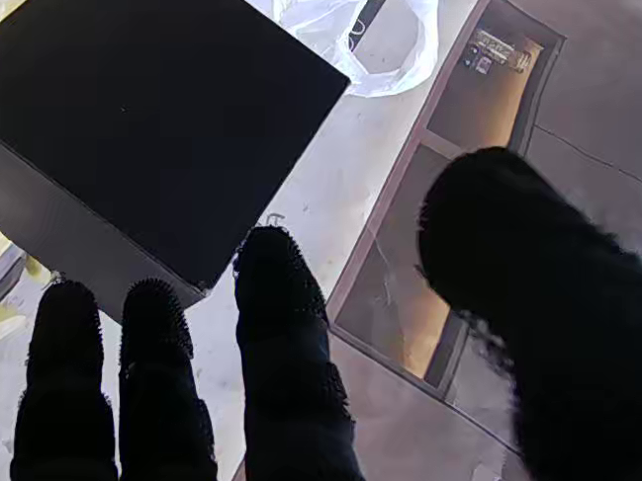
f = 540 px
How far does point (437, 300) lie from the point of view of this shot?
687 millimetres
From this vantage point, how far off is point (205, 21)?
254 millimetres
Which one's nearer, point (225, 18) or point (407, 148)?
Point (225, 18)
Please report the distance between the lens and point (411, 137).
817 millimetres
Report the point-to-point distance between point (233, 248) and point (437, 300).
491 millimetres
